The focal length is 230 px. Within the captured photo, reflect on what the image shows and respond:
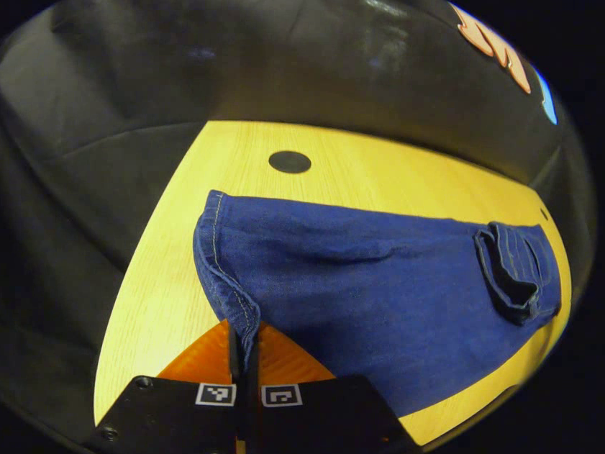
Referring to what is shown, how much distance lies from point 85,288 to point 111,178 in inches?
10.65

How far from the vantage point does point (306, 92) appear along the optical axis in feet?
1.011

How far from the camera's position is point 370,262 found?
19.7 centimetres

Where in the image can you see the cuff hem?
[229,298]

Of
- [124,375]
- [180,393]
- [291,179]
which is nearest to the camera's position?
[180,393]

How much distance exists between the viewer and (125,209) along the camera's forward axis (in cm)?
33.6

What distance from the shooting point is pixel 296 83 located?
291mm

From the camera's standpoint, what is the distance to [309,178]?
0.282 metres

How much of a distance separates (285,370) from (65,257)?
464 millimetres

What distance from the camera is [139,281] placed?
0.486 feet

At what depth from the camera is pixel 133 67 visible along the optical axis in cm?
17.9

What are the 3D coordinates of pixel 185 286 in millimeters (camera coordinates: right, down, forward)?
(-89, 54, 158)

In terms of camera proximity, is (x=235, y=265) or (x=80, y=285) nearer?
(x=235, y=265)

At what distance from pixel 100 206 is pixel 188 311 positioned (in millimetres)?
349

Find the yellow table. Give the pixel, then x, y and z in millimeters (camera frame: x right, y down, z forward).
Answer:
[165, 280], at (-108, 51, 156)

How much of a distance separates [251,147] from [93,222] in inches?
13.70

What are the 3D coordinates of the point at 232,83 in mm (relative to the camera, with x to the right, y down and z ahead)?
(-91, -251, 275)

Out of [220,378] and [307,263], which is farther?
[307,263]

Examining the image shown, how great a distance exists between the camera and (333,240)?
199mm
